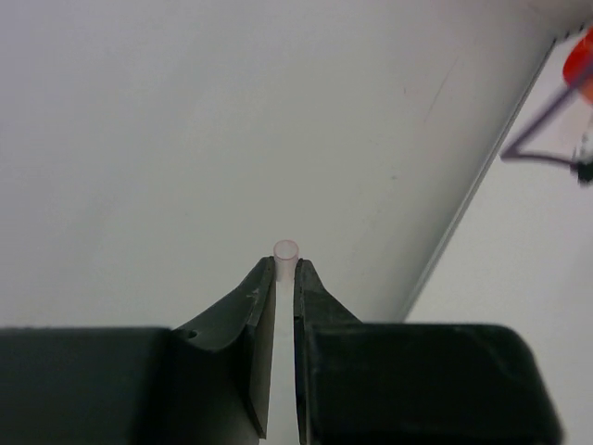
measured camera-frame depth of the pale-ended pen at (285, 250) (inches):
5.5
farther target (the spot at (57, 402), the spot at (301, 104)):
spot at (301, 104)
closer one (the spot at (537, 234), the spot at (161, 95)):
spot at (537, 234)
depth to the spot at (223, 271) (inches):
26.3
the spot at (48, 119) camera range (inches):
22.4
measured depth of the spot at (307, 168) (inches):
27.4
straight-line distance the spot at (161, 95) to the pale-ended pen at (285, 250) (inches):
22.5
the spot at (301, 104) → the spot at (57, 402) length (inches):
27.6
